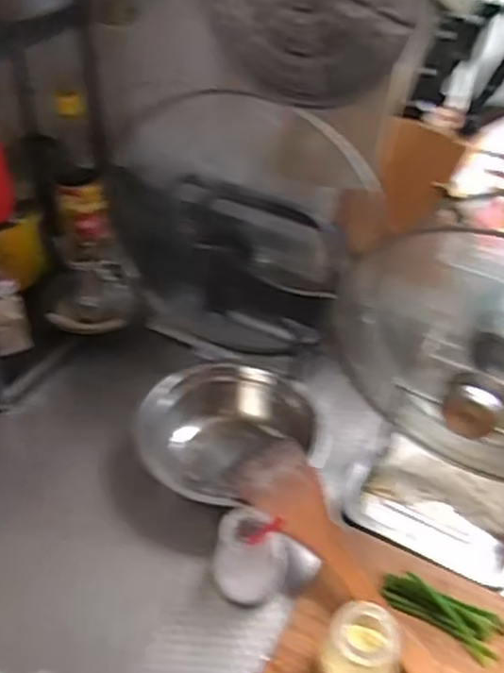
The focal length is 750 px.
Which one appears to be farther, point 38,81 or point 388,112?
point 38,81

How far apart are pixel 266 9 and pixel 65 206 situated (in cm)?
34.9

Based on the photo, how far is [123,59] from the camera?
89.2cm

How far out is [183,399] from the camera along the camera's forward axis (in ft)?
2.73

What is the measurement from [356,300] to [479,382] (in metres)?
0.18

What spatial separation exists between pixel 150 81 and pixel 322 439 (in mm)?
464

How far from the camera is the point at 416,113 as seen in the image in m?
0.86

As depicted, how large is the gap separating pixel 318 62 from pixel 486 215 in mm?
261

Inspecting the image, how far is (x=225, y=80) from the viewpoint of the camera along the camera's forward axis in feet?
2.82

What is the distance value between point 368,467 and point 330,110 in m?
0.39

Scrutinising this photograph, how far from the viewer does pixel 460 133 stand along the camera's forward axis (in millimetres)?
864

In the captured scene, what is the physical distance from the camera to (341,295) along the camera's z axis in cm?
81.8

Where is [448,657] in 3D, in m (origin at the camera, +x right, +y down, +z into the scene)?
(0.175, 0.288, 0.677)

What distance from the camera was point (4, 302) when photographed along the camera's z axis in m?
0.89

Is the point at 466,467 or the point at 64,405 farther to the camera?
the point at 64,405

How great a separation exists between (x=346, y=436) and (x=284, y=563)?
0.698 feet

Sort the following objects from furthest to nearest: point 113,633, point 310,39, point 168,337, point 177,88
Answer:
1. point 168,337
2. point 177,88
3. point 310,39
4. point 113,633

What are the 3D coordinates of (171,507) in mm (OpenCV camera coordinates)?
(-89, 187, 811)

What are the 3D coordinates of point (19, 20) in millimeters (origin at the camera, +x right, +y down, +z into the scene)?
(-244, -331, 776)

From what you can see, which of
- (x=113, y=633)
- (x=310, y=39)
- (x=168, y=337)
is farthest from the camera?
(x=168, y=337)

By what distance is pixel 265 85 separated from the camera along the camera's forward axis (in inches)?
33.42

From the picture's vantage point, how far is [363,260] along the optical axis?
0.80 metres

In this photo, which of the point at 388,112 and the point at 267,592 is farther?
the point at 388,112
